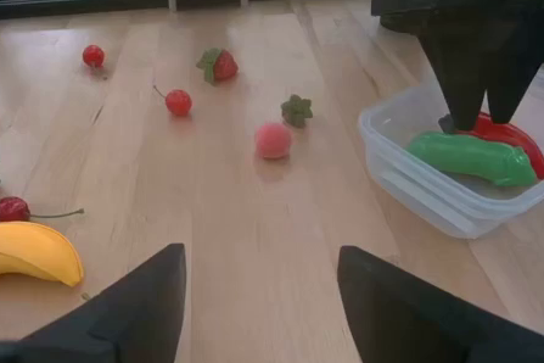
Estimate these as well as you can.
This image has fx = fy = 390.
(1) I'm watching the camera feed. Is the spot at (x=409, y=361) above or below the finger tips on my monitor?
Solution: below
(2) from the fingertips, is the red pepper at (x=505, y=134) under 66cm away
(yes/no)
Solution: yes
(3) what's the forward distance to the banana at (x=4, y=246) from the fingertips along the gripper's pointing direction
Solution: 12.6cm
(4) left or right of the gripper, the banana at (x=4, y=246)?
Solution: left
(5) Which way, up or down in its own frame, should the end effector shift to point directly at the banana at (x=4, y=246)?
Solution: down
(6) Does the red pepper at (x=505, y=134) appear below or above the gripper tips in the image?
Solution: above
